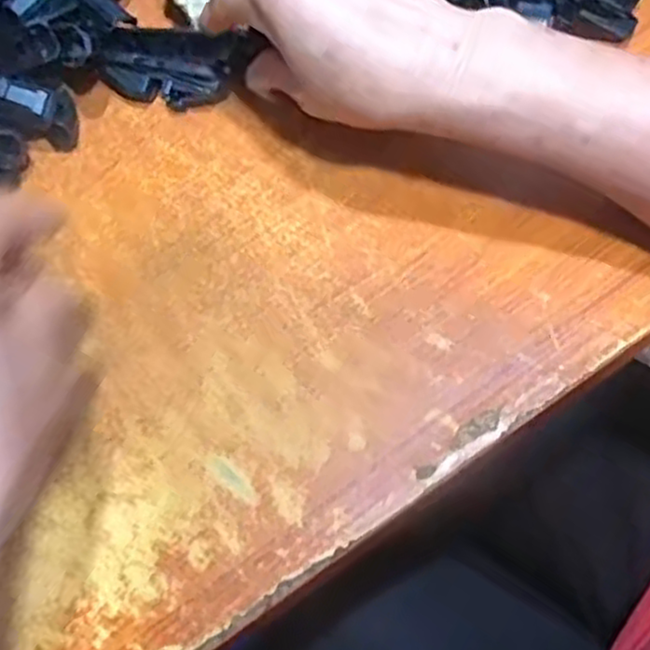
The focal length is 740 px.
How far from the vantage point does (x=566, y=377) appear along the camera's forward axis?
0.31m

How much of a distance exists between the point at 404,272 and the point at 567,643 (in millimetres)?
277

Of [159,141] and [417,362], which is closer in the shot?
[417,362]

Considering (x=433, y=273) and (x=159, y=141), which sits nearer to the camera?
(x=433, y=273)

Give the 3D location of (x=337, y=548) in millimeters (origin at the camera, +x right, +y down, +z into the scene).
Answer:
(5, 88, 295)

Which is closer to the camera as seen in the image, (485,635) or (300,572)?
(300,572)

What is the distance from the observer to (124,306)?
1.170ft

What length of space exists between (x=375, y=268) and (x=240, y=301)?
6.5cm

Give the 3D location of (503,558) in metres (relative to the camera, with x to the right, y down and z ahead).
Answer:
(0.123, 0.160, 0.510)

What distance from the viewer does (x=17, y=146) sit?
1.294 ft

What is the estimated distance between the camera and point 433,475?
30.3 cm

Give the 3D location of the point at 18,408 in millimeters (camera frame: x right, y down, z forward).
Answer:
(-90, 25, 223)

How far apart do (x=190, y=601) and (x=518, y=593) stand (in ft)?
0.91

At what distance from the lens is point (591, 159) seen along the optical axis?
0.28m

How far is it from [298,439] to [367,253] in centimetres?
9.3

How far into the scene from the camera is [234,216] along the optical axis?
1.212 feet

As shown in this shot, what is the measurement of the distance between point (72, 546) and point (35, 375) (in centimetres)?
10.9

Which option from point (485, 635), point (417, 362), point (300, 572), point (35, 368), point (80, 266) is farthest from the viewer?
point (485, 635)

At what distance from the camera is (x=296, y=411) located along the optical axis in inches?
12.66

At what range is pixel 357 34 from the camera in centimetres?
28.8

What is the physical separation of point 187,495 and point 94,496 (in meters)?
0.04

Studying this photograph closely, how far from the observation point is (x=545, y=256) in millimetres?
333

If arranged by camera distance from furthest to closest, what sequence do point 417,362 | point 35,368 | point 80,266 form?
point 80,266 > point 417,362 > point 35,368
